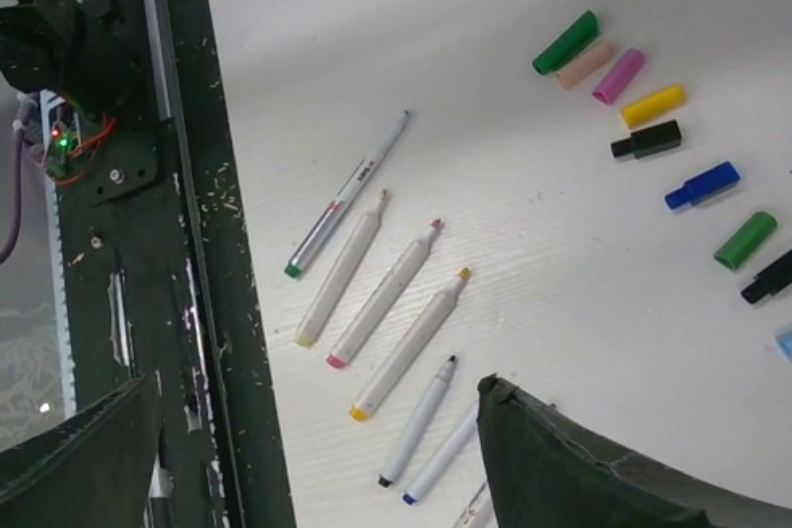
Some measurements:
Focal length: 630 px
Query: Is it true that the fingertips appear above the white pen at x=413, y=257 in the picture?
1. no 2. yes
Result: 1
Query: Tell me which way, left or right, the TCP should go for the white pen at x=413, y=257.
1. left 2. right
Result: 2
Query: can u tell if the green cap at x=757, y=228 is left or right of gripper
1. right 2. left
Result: 1
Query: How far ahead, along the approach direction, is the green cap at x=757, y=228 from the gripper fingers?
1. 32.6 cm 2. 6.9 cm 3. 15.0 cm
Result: 3
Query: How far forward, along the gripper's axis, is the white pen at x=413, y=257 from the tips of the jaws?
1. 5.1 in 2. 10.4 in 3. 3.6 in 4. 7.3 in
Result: 4
